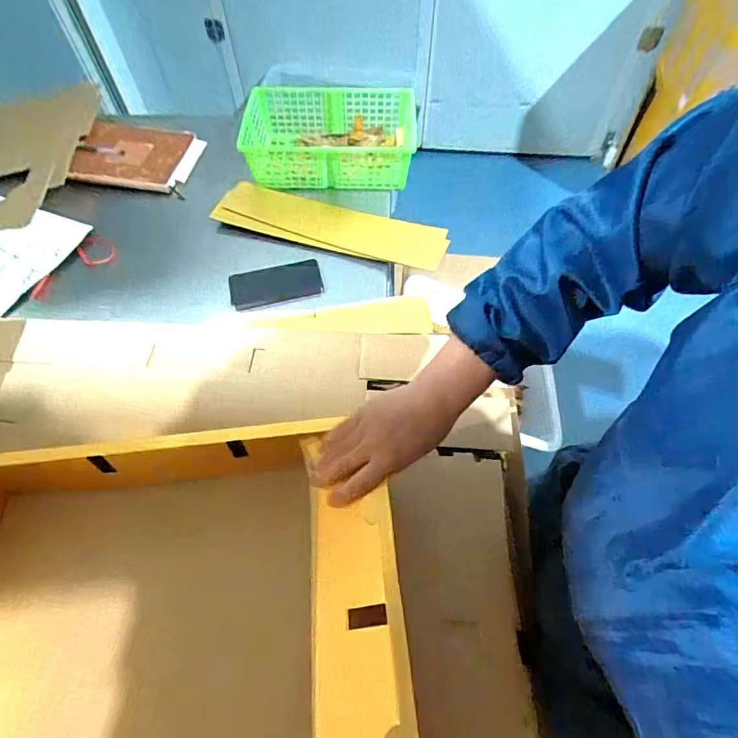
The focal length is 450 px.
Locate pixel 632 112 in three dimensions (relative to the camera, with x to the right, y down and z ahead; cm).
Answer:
(103.6, -101.1, 179.0)

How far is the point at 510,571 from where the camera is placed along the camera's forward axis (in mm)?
480

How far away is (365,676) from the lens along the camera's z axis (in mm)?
379

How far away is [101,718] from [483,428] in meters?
0.501

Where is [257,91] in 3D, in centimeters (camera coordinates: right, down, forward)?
(-22.1, -55.2, 90.5)

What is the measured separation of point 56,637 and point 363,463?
0.370 metres

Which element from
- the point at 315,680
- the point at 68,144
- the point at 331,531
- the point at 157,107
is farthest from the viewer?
the point at 157,107

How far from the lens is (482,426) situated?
56.8 centimetres

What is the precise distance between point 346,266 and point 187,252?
32.9 cm

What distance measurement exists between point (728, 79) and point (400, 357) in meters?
1.455

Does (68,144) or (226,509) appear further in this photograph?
(68,144)

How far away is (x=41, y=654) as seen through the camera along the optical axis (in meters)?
0.461

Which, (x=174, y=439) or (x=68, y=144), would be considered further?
(x=68, y=144)

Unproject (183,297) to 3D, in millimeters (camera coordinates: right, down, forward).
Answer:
(-337, -130, 827)

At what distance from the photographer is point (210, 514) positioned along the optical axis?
574 mm

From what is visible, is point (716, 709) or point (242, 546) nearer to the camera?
point (716, 709)

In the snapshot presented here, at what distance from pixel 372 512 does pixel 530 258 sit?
27.4cm

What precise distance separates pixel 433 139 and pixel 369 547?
2.017m

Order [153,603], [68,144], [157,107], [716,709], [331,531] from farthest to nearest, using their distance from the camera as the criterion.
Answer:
1. [157,107]
2. [68,144]
3. [153,603]
4. [331,531]
5. [716,709]

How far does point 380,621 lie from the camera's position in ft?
1.292

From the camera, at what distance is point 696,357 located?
8.85 inches

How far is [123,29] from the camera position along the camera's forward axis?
1.715 m

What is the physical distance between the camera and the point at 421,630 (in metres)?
0.449
